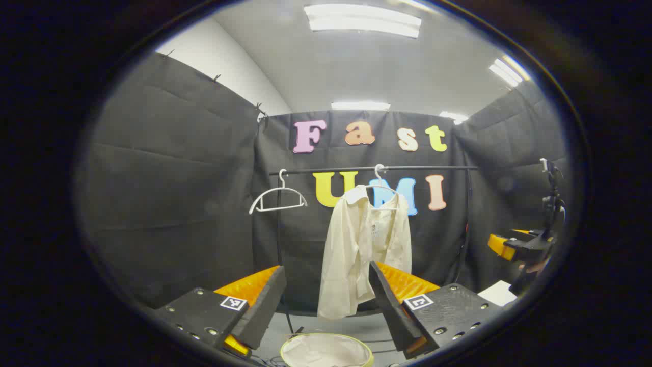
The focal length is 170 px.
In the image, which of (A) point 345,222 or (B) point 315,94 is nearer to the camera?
(A) point 345,222

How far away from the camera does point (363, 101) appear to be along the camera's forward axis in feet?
9.23

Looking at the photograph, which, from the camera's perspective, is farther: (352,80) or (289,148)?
(352,80)

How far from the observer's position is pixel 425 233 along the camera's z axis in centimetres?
110.2

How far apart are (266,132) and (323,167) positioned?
2.286ft

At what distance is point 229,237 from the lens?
0.95 m

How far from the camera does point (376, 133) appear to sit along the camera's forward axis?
1.35 metres

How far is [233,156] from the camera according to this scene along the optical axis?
3.711 feet

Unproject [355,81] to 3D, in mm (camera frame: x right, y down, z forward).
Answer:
(522, -2075, 2260)

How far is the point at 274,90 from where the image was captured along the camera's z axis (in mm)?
2384

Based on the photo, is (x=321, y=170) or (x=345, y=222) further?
(x=321, y=170)

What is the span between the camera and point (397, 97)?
249.7 centimetres

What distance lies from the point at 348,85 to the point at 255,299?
125.87 inches

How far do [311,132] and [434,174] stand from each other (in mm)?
1175

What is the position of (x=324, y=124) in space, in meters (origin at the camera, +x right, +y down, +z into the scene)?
(-0.006, -0.650, 1.410)

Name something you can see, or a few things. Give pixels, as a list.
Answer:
- bare hanger (277, 198)

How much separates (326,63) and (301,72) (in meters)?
0.47

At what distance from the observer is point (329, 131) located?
140.4 centimetres
